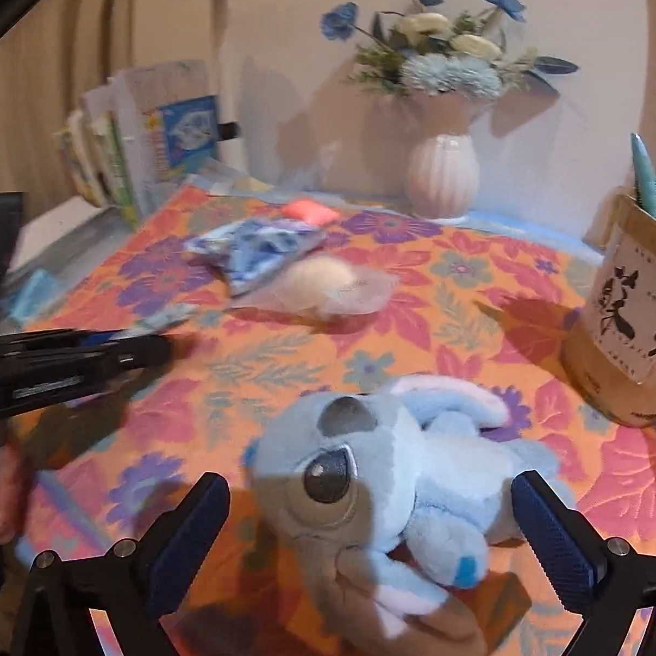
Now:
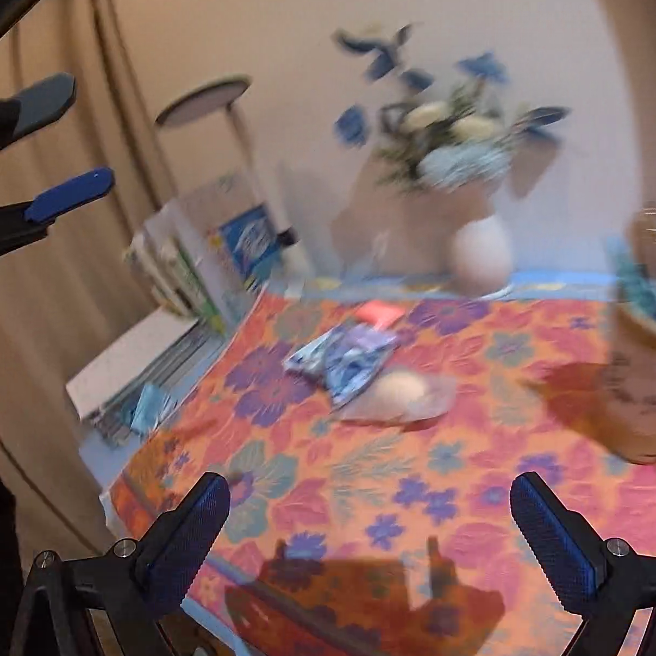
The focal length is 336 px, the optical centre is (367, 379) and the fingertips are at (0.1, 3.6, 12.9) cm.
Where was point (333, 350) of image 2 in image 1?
[246, 230]
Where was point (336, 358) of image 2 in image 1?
[246, 235]
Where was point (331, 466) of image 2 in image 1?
[211, 365]
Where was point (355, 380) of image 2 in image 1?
[265, 265]
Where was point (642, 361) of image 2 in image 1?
out of view
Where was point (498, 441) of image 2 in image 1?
[442, 363]
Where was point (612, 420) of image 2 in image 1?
[598, 360]
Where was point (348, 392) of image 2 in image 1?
[253, 277]
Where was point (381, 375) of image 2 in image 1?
[298, 262]
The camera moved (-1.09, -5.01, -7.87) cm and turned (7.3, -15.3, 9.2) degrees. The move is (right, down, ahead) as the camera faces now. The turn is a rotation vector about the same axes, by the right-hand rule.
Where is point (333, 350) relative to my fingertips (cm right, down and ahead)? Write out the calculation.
Match in image 1: (246, 230)
Lens distortion: too large to triangulate
Depth by eye ≈ 35.9 cm
Right of the camera = (x − centre x) × depth / focal length = (333 − 367) × 35.9 / 336 = -3.6 cm
Down from the camera = (y − centre y) × depth / focal length = (350 − 379) × 35.9 / 336 = -3.1 cm
Offset = (right, down, depth) − fingertips = (-3.6, -3.1, 35.9) − (0.1, 3.6, 12.9) = (-3.7, -6.7, 23.0) cm
Between the fingers? no
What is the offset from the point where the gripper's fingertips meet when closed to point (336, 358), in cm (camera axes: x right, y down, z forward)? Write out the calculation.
Match in image 1: (246, 235)
Lens distortion: too large to triangulate
Depth by eye ≈ 35.1 cm
Right of the camera = (x − centre x) × depth / focal length = (336 − 367) × 35.1 / 336 = -3.2 cm
Down from the camera = (y − centre y) × depth / focal length = (358 − 379) × 35.1 / 336 = -2.2 cm
Offset = (right, down, depth) − fingertips = (-3.2, -2.2, 35.1) − (0.1, 3.6, 12.9) = (-3.3, -5.8, 22.2) cm
Between the fingers? no
